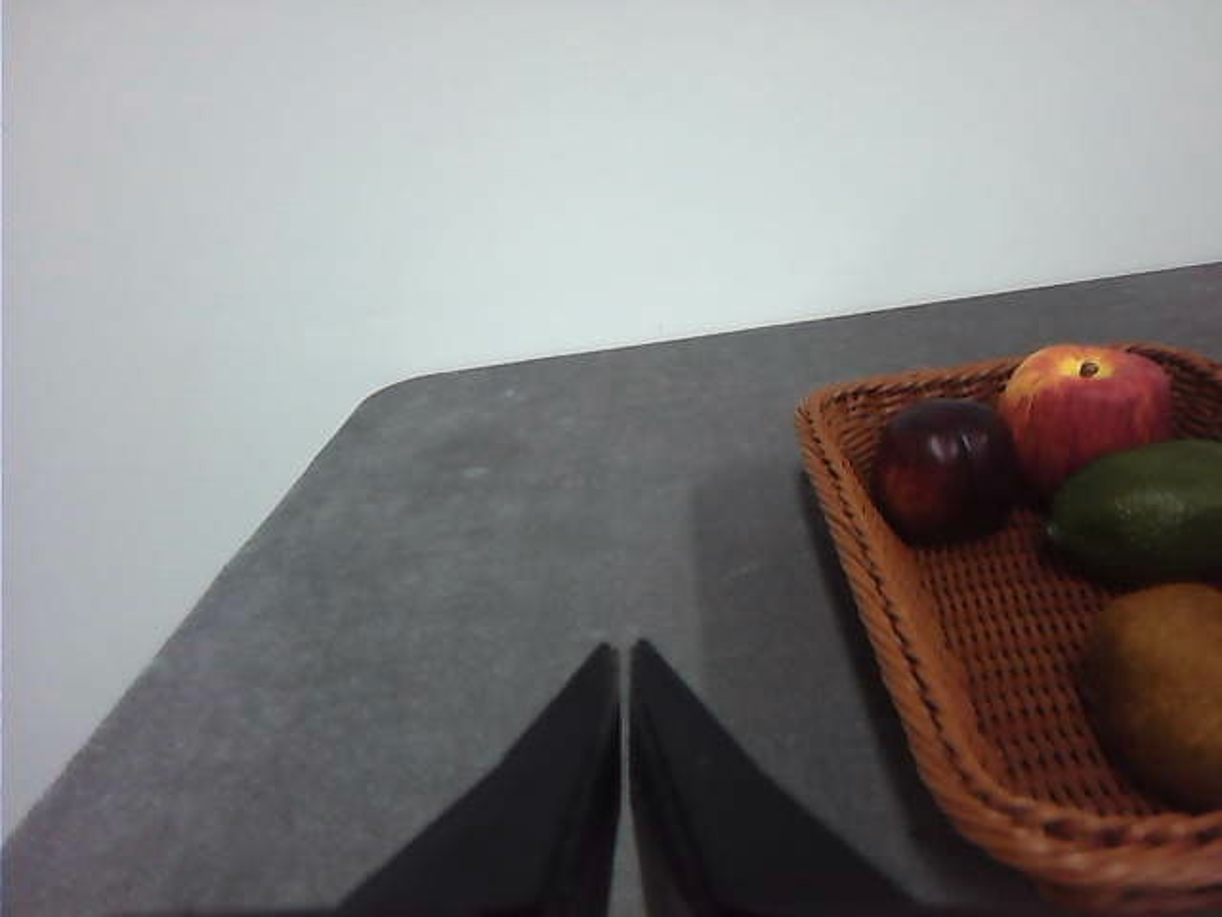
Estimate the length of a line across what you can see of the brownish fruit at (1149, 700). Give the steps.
Real size ≈ 6.2 cm
Endpoints: (1149, 589), (1149, 793)
Size in the image = 793 − 589 = 204 px
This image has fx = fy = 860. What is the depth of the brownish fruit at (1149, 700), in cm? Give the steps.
Distance = focal length × real size ÷ size in the image = 860 × 6.2 ÷ 204 = 26.1 cm
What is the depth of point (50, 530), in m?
0.817
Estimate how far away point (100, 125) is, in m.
0.684
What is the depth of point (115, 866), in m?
0.317
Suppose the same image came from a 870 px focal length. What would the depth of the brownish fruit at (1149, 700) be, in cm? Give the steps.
Distance = focal length × real size ÷ size in the image = 870 × 6.2 ÷ 204 = 26.4 cm
